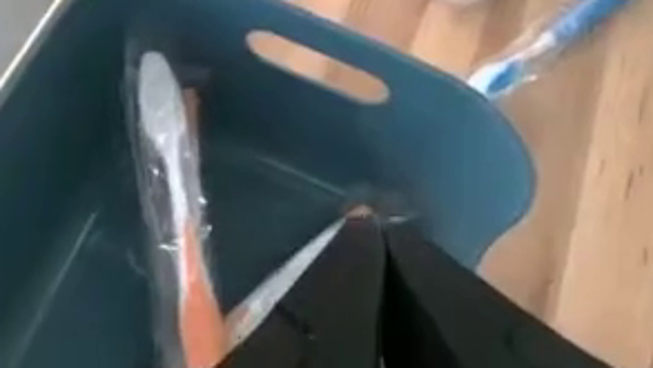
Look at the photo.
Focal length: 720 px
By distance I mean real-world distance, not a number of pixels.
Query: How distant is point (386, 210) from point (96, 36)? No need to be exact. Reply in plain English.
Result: Taking depth into account, point (96, 36) and point (386, 210) are 12 cm apart.
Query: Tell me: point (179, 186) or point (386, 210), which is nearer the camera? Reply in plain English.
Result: Of point (179, 186) and point (386, 210), nearest the camera position is point (179, 186).
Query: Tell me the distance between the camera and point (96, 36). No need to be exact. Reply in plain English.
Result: The scene depth at point (96, 36) is 21 cm.
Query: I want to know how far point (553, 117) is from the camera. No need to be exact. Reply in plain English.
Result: Point (553, 117) lies at roughly 31 cm from the camera.
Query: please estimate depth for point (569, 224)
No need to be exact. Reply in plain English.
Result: Looking through the camera, point (569, 224) is about 30 cm away.
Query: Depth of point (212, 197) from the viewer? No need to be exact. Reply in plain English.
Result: The estimated depth of point (212, 197) from the camera is 26 cm.
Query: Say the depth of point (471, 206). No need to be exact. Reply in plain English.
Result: The scene depth at point (471, 206) is 23 cm.
